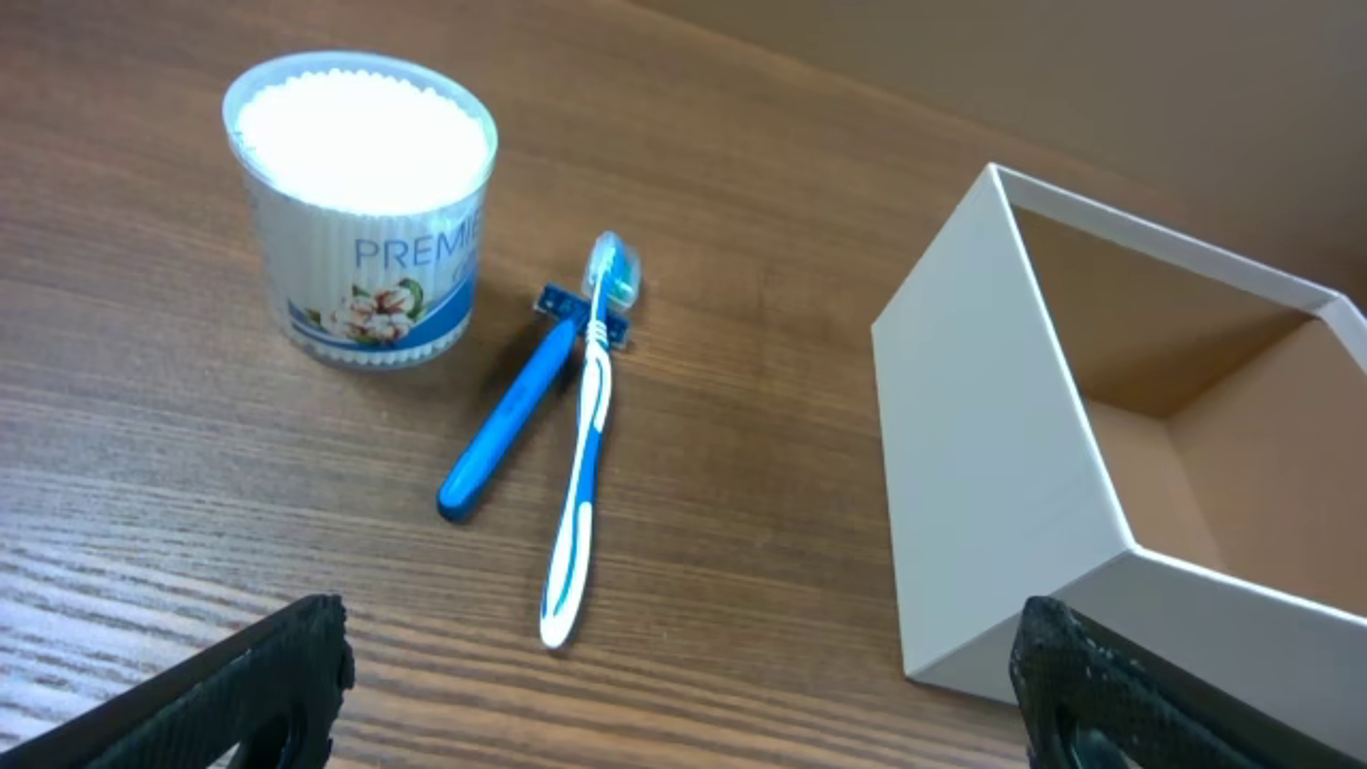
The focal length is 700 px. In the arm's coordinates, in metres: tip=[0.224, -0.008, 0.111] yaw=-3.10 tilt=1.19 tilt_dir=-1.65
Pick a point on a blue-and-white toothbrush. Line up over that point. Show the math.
Blue-and-white toothbrush: pixel (582, 462)
Spot straight below the gripper: below the image
Error right in the image ~ -0.003 m
Error up in the image ~ 0.104 m
Image right, in the arm's axes = (cos(yaw), sin(yaw)) = (cos(-3.10), sin(-3.10)) = (-0.999, -0.042)
Image up, in the arm's axes = (-sin(yaw), cos(yaw)) = (0.042, -0.999)
Move = error right * image right + error up * image up = -0.003 * (-0.999, -0.042) + 0.104 * (0.042, -0.999) = (0.007, -0.104) m
Goal = tip + move = (0.224, -0.008) + (0.007, -0.104) = (0.231, -0.112) m
Length of the move = sqrt(0.007**2 + (-0.104)**2) = 0.104 m
Lined up before moving (within 0.02 m)? 0.104 >= 0.02, so no
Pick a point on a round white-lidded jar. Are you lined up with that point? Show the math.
Round white-lidded jar: pixel (366, 203)
Spot straight below the gripper: below the image
Error right in the image ~ -0.084 m
Error up in the image ~ 0.139 m
Image right, in the arm's axes = (cos(yaw), sin(yaw)) = (cos(-3.10), sin(-3.10)) = (-0.999, -0.042)
Image up, in the arm's axes = (-sin(yaw), cos(yaw)) = (0.042, -0.999)
Move = error right * image right + error up * image up = -0.084 * (-0.999, -0.042) + 0.139 * (0.042, -0.999) = (0.090, -0.135) m
Goal = tip + move = (0.224, -0.008) + (0.090, -0.135) = (0.314, -0.143) m
Length of the move = sqrt(0.090**2 + (-0.135)**2) = 0.162 m
Lined up (within 0.02 m)? 0.162 >= 0.02, so no
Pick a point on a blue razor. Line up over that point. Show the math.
Blue razor: pixel (513, 411)
Spot straight below the gripper: below the image
Error right in the image ~ -0.029 m
Error up in the image ~ 0.119 m
Image right, in the arm's axes = (cos(yaw), sin(yaw)) = (cos(-3.10), sin(-3.10)) = (-0.999, -0.042)
Image up, in the arm's axes = (-sin(yaw), cos(yaw)) = (0.042, -0.999)
Move = error right * image right + error up * image up = -0.029 * (-0.999, -0.042) + 0.119 * (0.042, -0.999) = (0.034, -0.118) m
Goal = tip + move = (0.224, -0.008) + (0.034, -0.118) = (0.258, -0.126) m
Length of the move = sqrt(0.034**2 + (-0.118)**2) = 0.123 m
Lined up before moving (within 0.02 m)? 0.123 >= 0.02, so no
